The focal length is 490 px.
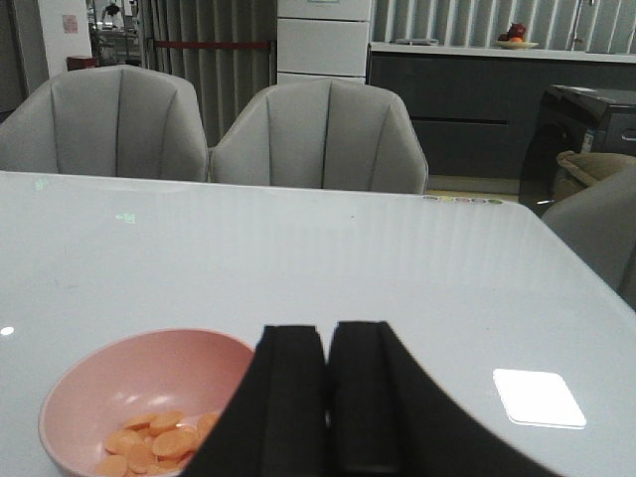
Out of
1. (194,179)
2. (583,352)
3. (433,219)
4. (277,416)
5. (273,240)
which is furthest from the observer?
(194,179)

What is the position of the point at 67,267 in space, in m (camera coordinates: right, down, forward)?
(-0.290, 0.048, 0.577)

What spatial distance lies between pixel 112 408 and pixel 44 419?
0.212 feet

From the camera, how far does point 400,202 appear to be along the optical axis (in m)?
0.85

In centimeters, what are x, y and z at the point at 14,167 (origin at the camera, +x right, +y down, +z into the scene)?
(-67.8, -13.4, 111.3)

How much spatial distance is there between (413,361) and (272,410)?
0.03m

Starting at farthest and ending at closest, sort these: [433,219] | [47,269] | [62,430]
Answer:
1. [433,219]
2. [47,269]
3. [62,430]

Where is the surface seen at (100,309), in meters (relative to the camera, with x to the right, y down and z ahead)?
(-0.216, 0.083, 0.496)

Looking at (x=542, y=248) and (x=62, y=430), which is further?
(x=542, y=248)

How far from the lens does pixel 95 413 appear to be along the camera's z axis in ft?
1.07

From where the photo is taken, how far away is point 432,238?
713 mm

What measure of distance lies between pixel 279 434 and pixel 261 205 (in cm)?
73.8

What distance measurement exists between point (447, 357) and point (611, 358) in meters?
0.16

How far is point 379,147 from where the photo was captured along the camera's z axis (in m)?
1.13

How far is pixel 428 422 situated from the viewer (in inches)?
3.05

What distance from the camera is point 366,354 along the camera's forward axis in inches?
4.17

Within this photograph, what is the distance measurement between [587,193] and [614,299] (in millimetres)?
323

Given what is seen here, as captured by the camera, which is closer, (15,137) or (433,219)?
(433,219)

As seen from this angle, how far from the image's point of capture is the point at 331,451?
82 mm

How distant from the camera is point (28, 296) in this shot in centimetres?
51.4

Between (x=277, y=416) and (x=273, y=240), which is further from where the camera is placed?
(x=273, y=240)

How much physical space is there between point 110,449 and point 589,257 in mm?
752

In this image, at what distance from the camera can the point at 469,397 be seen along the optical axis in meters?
0.40
